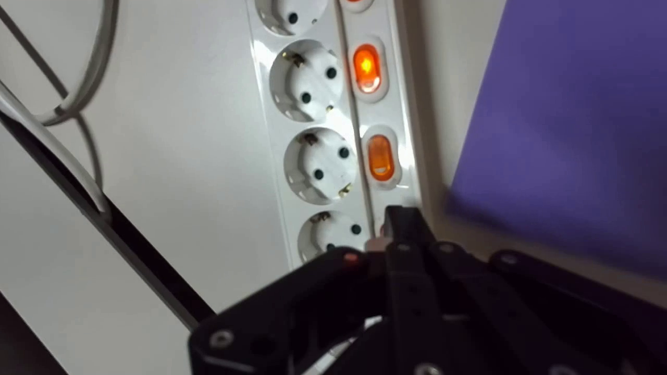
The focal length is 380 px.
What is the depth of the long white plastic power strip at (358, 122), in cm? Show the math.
True size ≈ 7.4 cm
Opposite edges: (269, 134), (414, 116)
Size in pixels = √((414 - 269)² + (134 - 116)²) = 146 px
Distance from the camera = focal length × true size / size in pixels = 380 × 7.4 / 146 = 19.3 cm
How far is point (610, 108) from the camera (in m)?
0.180
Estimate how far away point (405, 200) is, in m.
0.181
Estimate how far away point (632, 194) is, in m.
0.183
